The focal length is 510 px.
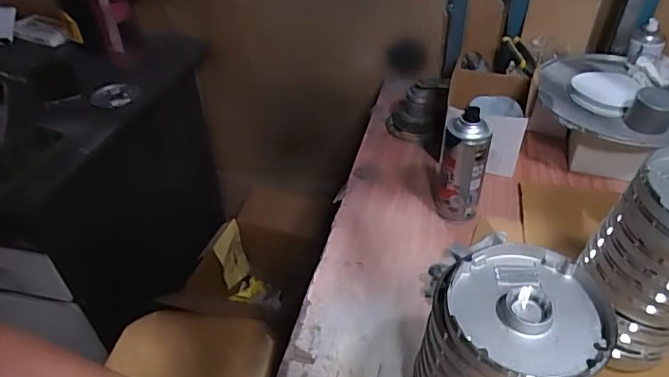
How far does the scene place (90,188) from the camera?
32.84 inches

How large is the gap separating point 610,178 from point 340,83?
1.960ft

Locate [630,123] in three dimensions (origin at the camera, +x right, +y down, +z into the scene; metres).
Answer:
(0.451, -0.100, 0.733)

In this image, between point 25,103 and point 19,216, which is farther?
point 25,103

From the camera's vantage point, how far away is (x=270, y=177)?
4.395ft

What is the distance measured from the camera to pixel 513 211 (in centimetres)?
73.6

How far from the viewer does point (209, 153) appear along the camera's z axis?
117.0cm

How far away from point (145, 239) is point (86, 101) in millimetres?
267

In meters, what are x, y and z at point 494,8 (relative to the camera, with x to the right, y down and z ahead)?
(0.310, -0.346, 0.958)

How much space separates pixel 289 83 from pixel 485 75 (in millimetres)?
475

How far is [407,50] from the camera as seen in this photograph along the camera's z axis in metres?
1.033

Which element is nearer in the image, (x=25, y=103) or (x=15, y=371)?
(x=15, y=371)

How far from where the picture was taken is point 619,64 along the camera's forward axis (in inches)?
33.56

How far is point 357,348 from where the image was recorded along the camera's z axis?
589mm

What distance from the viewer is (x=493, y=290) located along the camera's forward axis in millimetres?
430

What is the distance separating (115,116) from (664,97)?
89.4 centimetres

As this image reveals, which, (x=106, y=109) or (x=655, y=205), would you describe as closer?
(x=655, y=205)

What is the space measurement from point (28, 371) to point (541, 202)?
66.4 centimetres

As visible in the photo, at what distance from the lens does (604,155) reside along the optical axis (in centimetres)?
78.5

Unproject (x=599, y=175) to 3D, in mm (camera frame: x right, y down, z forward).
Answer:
(438, -22, 799)

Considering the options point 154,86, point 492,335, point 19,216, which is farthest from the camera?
point 154,86

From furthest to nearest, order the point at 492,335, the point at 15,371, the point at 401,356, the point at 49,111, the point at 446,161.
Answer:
the point at 49,111
the point at 446,161
the point at 401,356
the point at 492,335
the point at 15,371

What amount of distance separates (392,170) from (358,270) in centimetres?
20.6
